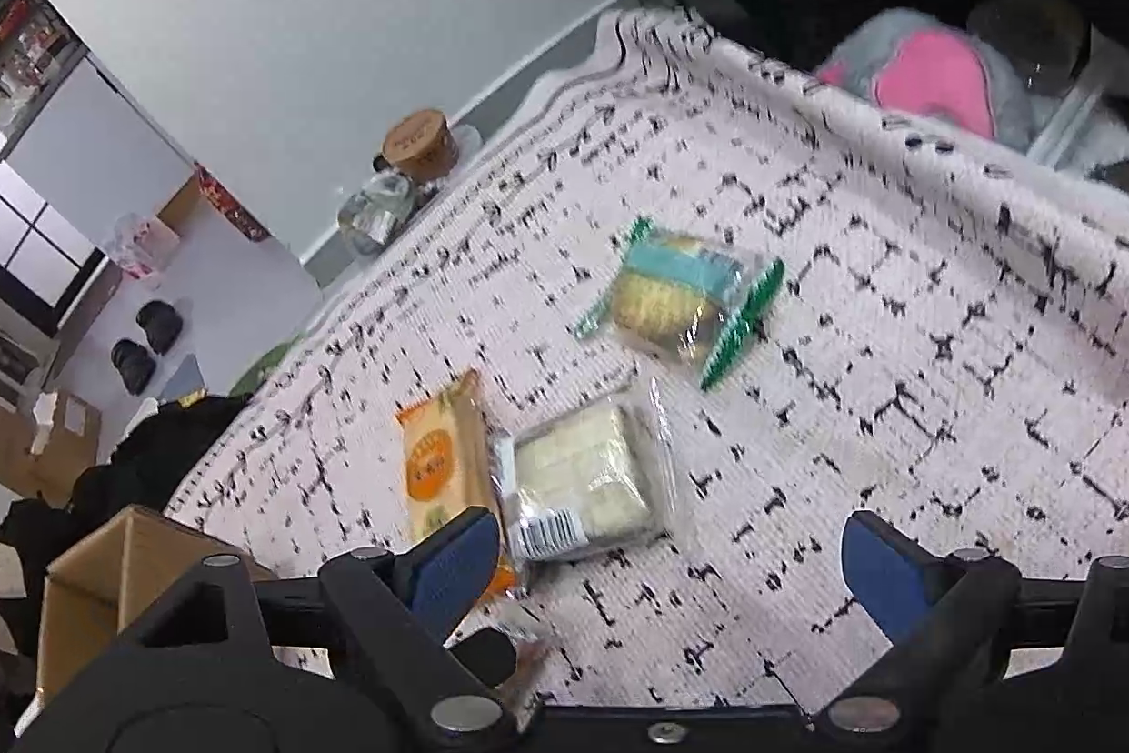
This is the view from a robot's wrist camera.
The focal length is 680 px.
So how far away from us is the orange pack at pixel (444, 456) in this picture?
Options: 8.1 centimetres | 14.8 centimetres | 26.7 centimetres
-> 26.7 centimetres
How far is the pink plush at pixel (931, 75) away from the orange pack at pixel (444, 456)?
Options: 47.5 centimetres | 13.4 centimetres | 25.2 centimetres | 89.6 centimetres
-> 25.2 centimetres
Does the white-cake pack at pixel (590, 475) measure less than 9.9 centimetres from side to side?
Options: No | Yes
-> Yes
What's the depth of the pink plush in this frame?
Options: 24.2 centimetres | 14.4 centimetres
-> 24.2 centimetres
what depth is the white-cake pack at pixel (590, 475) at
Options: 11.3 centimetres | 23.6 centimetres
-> 23.6 centimetres
